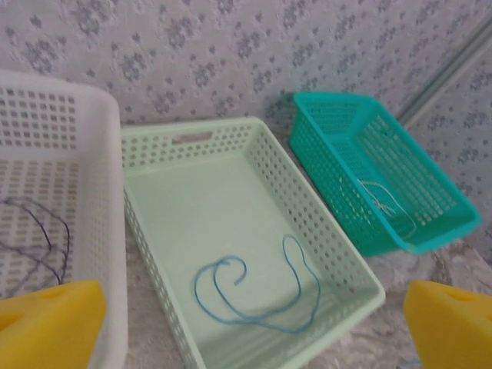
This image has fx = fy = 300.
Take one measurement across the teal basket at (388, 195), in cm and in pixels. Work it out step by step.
Actual size ≈ 35.0 cm
Opposite edges: (298, 94), (434, 249)
Size in the image = √((434 - 298)² + (249 - 94)²) = 206 px
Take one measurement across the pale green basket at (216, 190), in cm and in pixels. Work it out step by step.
Actual size ≈ 25.2 cm
Opposite edges: (150, 272), (322, 203)
Size in the image = √((322 - 150)² + (272 - 203)²) = 185 px
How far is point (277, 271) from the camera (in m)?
0.439
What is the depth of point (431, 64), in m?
0.721
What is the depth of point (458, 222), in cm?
55.0
